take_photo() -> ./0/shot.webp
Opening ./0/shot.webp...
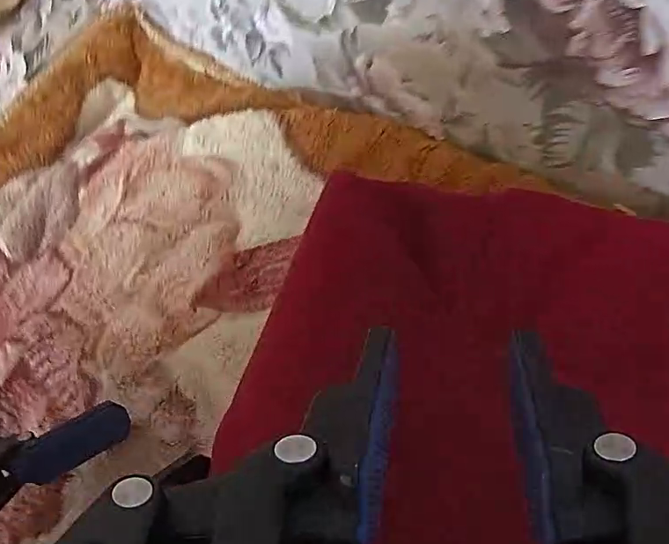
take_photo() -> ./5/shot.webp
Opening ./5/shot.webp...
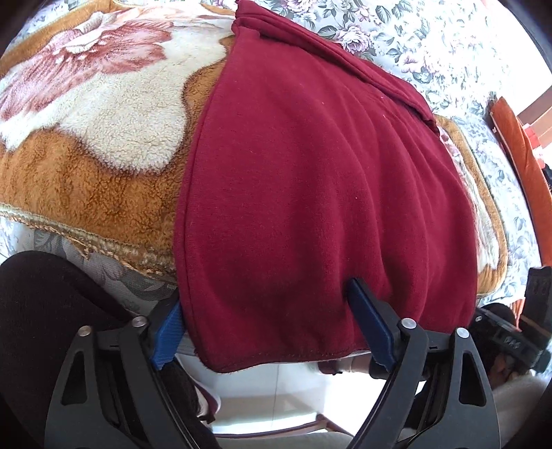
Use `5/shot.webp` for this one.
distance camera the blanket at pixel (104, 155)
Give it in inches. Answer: Maybe 3.3 inches.
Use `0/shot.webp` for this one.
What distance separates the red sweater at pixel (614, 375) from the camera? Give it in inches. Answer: Looks like 6.0 inches.
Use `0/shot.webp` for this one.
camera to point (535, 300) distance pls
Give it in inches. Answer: The camera is 6.9 inches from point (535, 300).
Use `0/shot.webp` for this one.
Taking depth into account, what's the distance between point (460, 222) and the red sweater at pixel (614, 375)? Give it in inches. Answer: About 3.3 inches apart.
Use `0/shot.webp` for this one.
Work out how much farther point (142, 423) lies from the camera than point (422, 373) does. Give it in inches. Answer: Estimated 2.5 inches.
